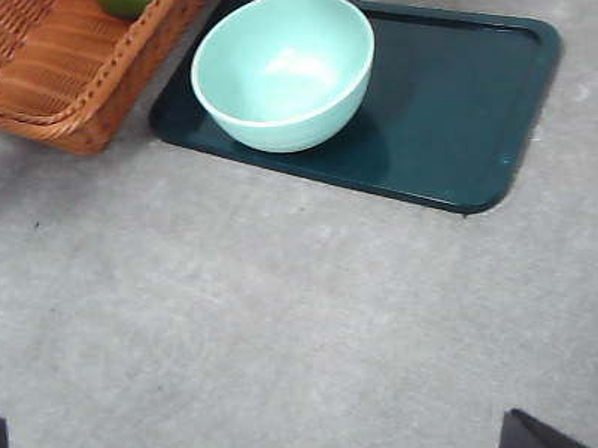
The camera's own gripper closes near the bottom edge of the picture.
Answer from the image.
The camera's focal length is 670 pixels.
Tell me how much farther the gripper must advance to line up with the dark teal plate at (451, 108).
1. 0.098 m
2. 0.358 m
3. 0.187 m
2
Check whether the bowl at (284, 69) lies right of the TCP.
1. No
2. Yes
2
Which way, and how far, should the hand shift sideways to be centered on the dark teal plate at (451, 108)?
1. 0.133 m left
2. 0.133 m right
2
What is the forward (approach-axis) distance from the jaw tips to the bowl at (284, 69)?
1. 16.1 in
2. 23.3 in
1
